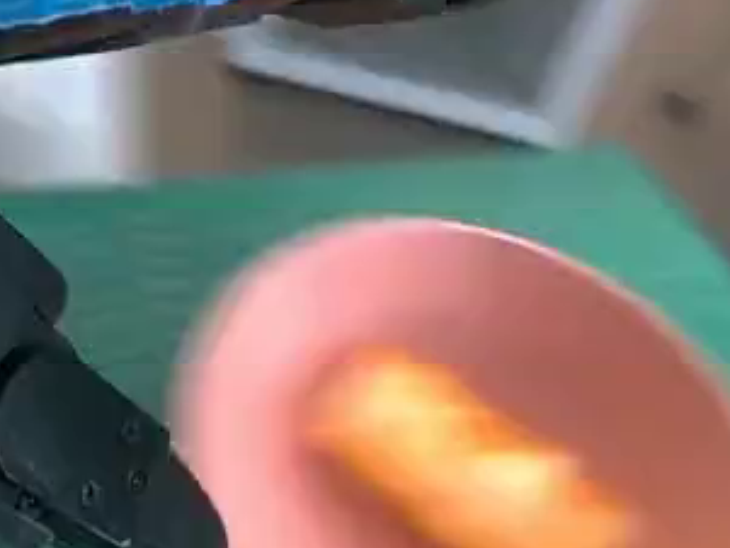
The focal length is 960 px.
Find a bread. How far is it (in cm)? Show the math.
Position in the image: (486, 488)
Edges: (429, 537), (508, 421)
Size in the image = √((508 - 429)² + (537 - 421)²) = 140 px
Physical size ≈ 5.3 cm
Depth = focal length · physical size / size in the image = 960 · 5.3 / 140 = 36.3 cm
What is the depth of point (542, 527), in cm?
32.6
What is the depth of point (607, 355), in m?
0.373
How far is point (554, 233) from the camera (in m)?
0.536
